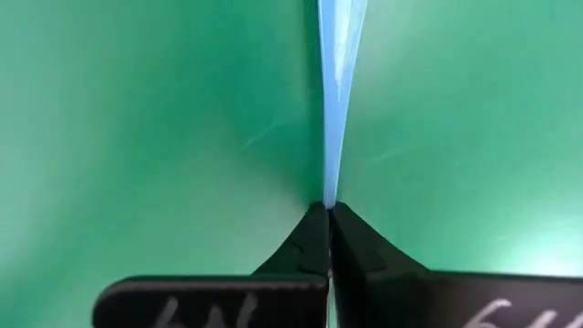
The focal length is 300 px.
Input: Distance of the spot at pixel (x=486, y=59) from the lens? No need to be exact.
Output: I'd say 101 mm.
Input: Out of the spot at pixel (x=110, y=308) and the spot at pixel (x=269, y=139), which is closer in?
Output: The spot at pixel (x=110, y=308).
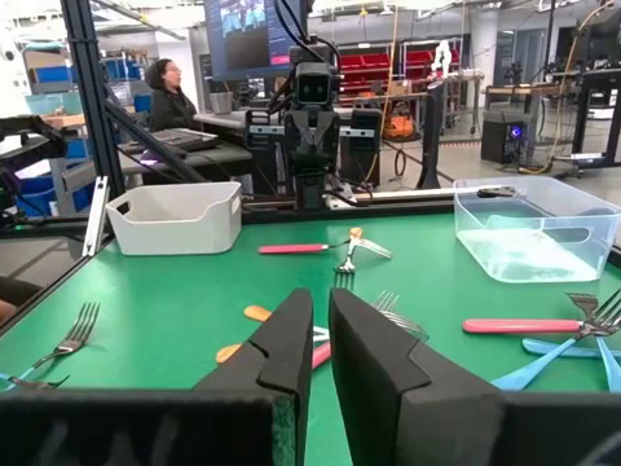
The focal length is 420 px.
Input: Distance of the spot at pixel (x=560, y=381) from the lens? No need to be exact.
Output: I'd say 351 mm.
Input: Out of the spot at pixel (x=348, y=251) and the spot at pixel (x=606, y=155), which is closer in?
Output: The spot at pixel (x=348, y=251).
